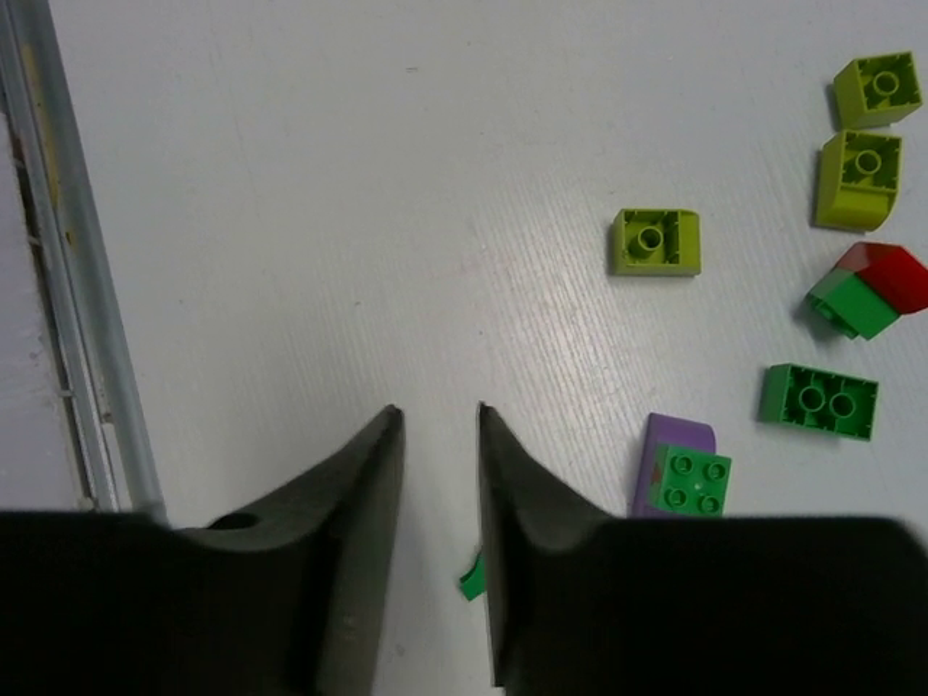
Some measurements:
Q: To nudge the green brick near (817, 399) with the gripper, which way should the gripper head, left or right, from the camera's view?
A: Right.
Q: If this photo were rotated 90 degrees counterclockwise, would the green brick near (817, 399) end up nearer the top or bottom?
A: Top.
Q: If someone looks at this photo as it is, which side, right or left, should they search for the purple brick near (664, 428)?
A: Right.
